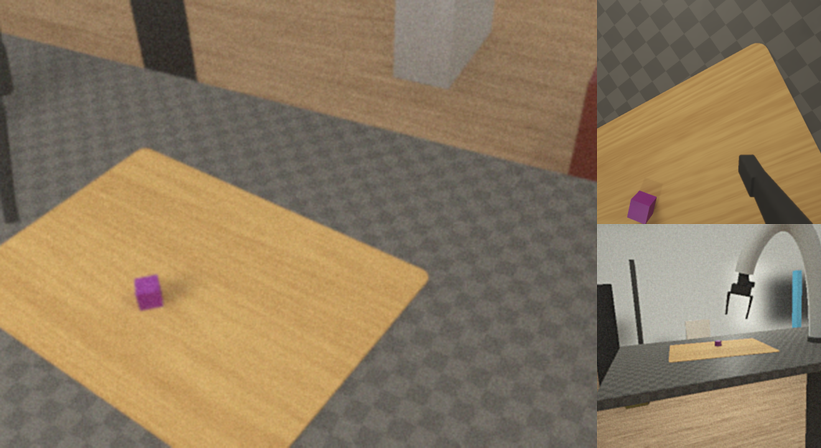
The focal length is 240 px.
**Question:** distance camera the spot at pixel (706, 29)
**Answer:** 0.238 m

**Question:** Depth of the block at (641, 207) from the viewer?
**Answer:** 0.244 m

**Question:** Judging from the image, how far is the block at (641, 207) from the spot at pixel (670, 117)?
**Answer:** 0.100 m

**Question:** I want to know how far the spot at pixel (680, 50) is from the camera.
**Answer:** 0.244 m

**Question:** What's the spatial distance between the spot at pixel (706, 29) and the spot at pixel (703, 160)?
**Answer:** 0.135 m

